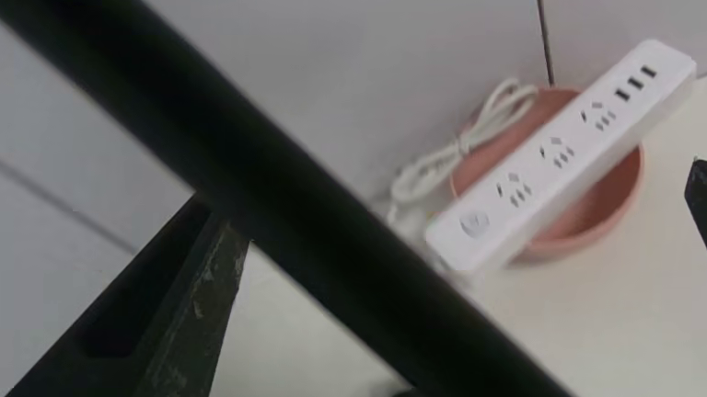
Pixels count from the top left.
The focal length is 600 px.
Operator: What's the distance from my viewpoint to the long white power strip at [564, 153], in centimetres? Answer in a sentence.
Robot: The image puts the long white power strip at [564, 153] at a depth of 40.6 centimeters.
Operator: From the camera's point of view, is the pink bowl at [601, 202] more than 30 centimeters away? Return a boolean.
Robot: true
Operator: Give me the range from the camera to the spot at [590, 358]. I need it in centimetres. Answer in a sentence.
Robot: Measured from the camera, the spot at [590, 358] is 43.1 centimeters away.
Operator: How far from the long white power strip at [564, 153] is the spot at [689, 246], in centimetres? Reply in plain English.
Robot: Straight-line distance, the spot at [689, 246] to the long white power strip at [564, 153]: 14.2 centimeters.
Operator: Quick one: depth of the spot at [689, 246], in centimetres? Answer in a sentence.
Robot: Measured from the camera, the spot at [689, 246] is 44.3 centimeters away.
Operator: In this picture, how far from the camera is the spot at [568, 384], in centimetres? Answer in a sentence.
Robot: Seen from the camera, the spot at [568, 384] lies at a depth of 42.9 centimeters.
